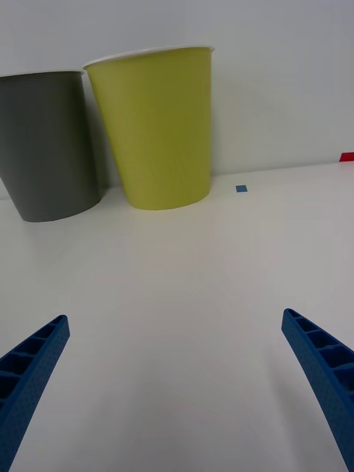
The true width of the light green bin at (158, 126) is 16.9 cm.
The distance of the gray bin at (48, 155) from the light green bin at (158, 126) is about 18.7 cm.
